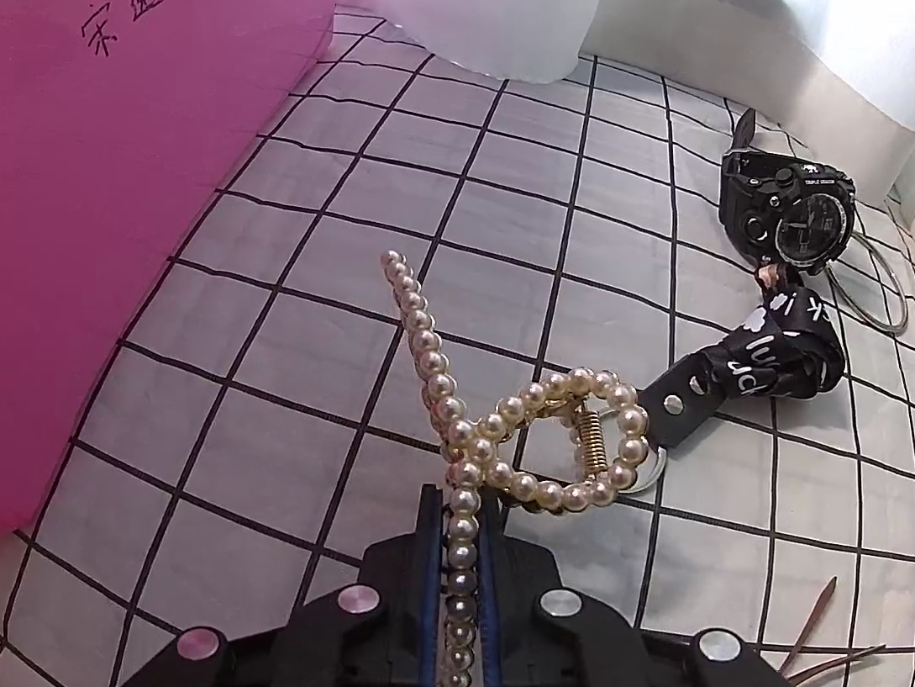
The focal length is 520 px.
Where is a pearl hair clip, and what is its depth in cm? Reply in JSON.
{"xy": [469, 444], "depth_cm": 11.7}
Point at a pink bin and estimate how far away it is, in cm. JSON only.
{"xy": [110, 68], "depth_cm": 9.4}
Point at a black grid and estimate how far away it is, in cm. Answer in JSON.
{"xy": [255, 436], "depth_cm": 14.7}
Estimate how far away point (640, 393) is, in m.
0.162
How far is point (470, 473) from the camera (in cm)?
11.2
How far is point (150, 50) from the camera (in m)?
0.106
